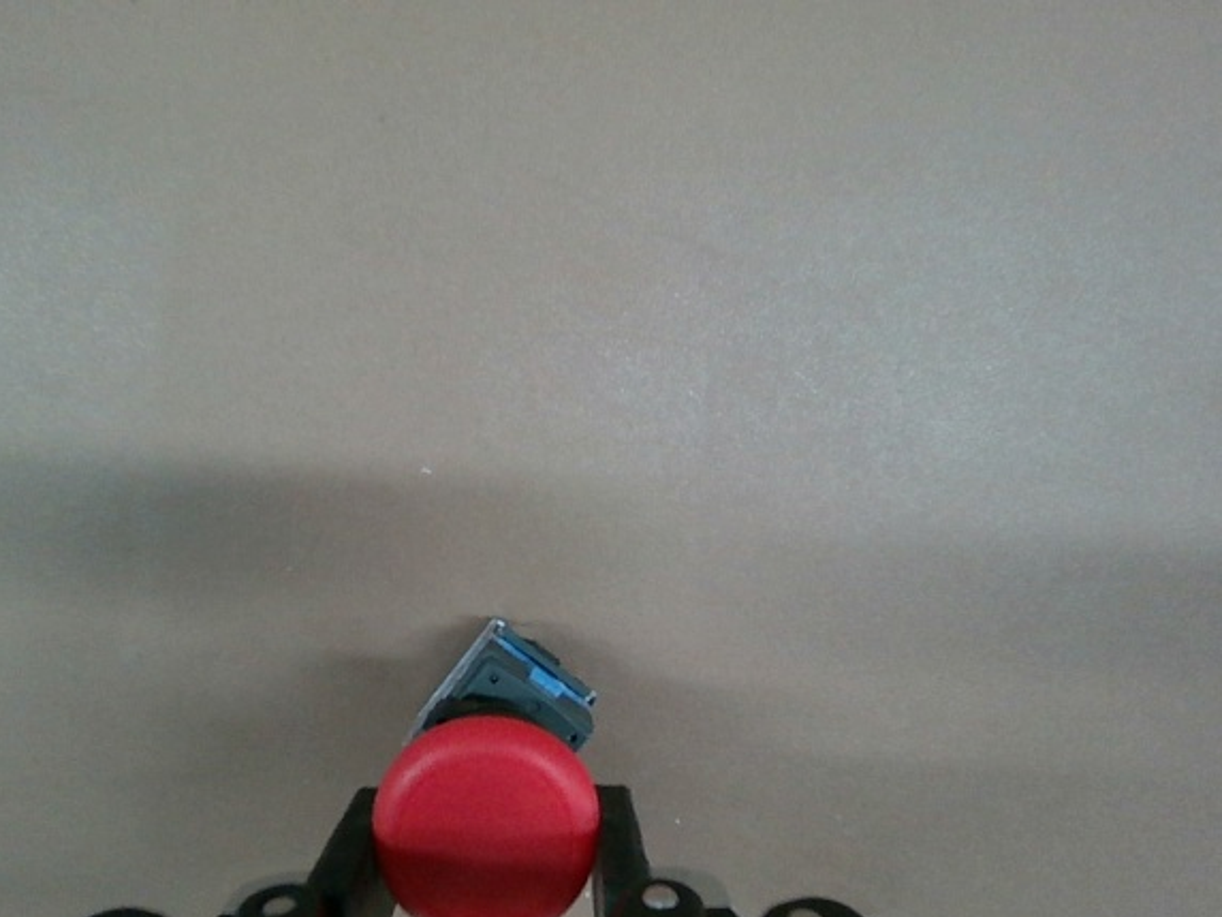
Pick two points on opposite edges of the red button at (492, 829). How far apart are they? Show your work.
True span ≈ 3.6 cm
Opposite edges: (374, 829), (597, 829)
Apparent span = 597 − 374 = 223 px
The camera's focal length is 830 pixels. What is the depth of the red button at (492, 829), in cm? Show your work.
Depth = focal length × true span / apparent span = 830 × 3.6 / 223 = 13.4 cm
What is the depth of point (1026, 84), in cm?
19.8
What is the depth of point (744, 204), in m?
0.199
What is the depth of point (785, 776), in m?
0.214
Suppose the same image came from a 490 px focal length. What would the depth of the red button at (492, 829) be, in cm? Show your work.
Depth = focal length × true span / apparent span = 490 × 3.6 / 223 = 7.9 cm
